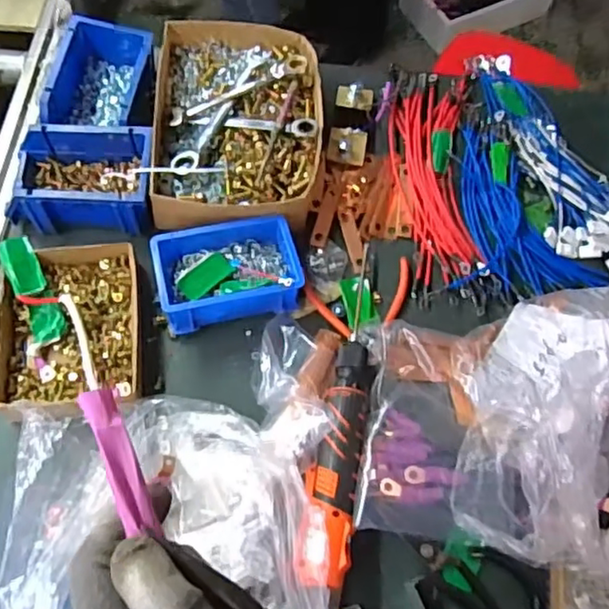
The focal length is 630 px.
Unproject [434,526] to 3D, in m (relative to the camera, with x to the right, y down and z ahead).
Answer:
(0.120, 0.205, 0.578)

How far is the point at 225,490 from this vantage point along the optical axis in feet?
1.86

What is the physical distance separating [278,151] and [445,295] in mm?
255

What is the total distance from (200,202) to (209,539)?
13.96 inches

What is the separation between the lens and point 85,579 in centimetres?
25.8

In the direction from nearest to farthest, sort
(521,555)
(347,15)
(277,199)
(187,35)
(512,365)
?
(521,555)
(512,365)
(277,199)
(187,35)
(347,15)

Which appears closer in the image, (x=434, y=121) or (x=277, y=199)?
(x=277, y=199)

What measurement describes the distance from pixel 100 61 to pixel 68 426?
489 mm

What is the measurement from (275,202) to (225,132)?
0.12 meters

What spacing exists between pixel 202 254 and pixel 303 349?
0.507ft

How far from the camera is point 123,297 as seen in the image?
0.67m

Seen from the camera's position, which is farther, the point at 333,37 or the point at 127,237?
the point at 333,37

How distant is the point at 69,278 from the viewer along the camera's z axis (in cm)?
67.9

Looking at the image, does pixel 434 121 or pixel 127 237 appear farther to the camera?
pixel 434 121

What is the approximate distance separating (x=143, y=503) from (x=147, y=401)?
34.1 centimetres

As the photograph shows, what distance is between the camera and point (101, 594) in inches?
10.03

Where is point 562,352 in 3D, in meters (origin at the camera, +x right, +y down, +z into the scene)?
(0.259, 0.048, 0.628)

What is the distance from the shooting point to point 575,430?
515 mm

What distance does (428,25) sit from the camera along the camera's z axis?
1.95 m

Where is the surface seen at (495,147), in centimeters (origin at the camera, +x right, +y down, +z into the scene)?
(24.3, -20.1, 79.8)

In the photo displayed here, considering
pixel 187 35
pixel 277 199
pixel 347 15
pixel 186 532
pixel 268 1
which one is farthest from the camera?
pixel 347 15

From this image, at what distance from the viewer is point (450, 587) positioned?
586 millimetres

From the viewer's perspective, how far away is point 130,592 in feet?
0.82
